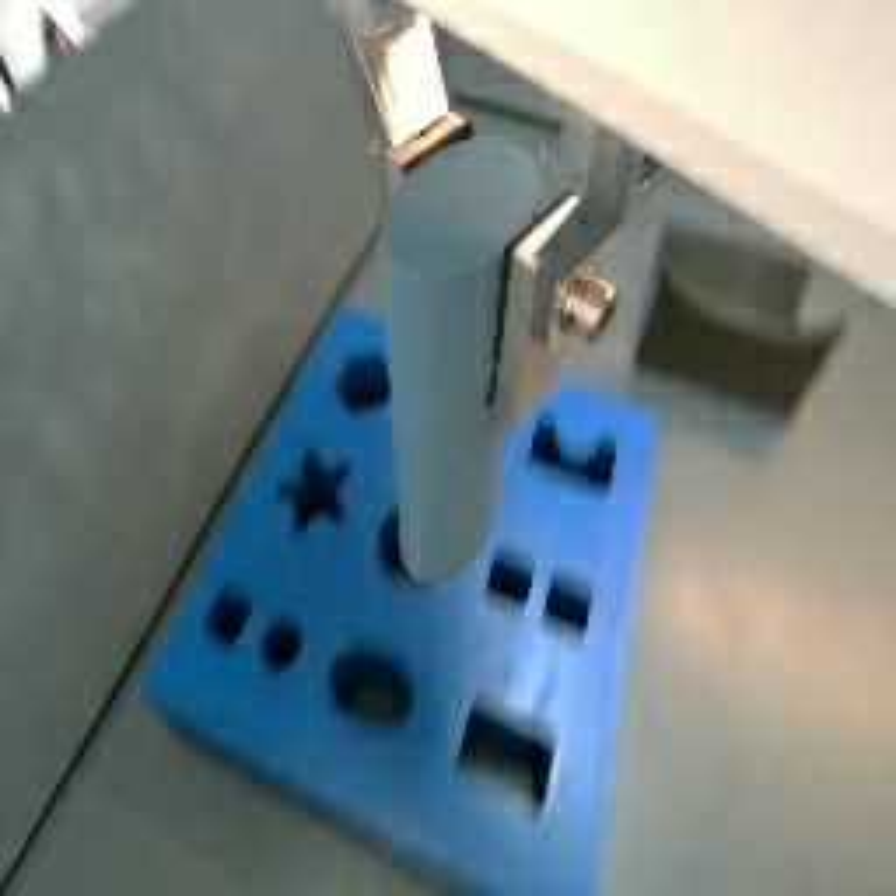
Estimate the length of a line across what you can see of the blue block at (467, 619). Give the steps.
Physical size ~ 22.6 cm
Edges: (218, 535), (619, 671)
Size in the image = sqrt((619 - 218)**2 + (671 - 535)**2) = 423 px
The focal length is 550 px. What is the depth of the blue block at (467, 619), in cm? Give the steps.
Distance from the camera = focal length * physical size / size in the image = 550 * 22.6 / 423 = 29.4 cm
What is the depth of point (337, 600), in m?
0.29
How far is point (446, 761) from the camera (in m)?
0.26
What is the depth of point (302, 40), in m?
0.47
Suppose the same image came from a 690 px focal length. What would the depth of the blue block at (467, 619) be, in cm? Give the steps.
Distance from the camera = focal length * physical size / size in the image = 690 * 22.6 / 423 = 36.9 cm
